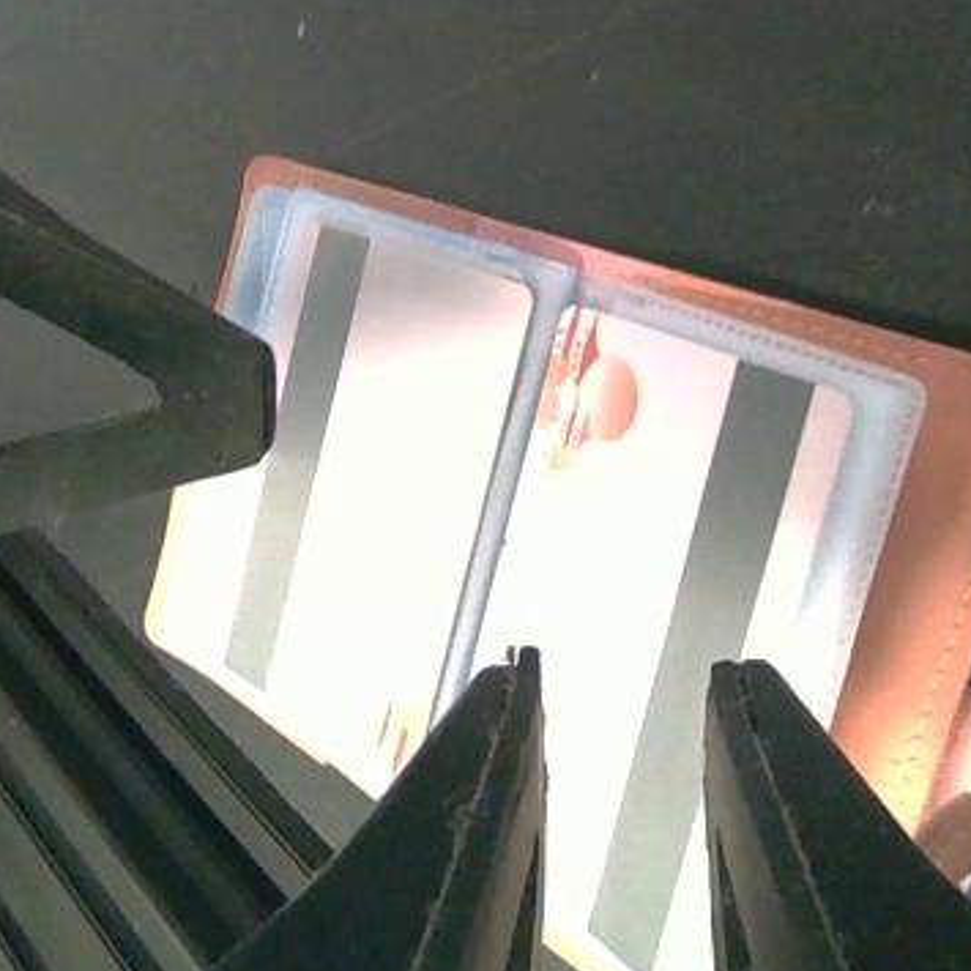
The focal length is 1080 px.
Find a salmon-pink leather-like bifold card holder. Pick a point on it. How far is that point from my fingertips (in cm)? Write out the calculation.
Where the fingertips would meet: at (624, 718), depth ≈ 9.6 cm
Salmon-pink leather-like bifold card holder: at (638, 471), depth ≈ 15.6 cm
Ahead = object depth - fingertip depth = 15.6 - 9.6 = 6.0 cm
Right of the fingertips ≈ 0.4 cm
Down from the fingertips ≈ -1.5 cm
Distance = √(ahead² + right² + down²) = √(6.0² + 0.4² + (-1.5)²) = 6.2 cm
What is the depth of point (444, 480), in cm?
17.6
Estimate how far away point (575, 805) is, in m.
0.157
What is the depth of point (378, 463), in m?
0.183
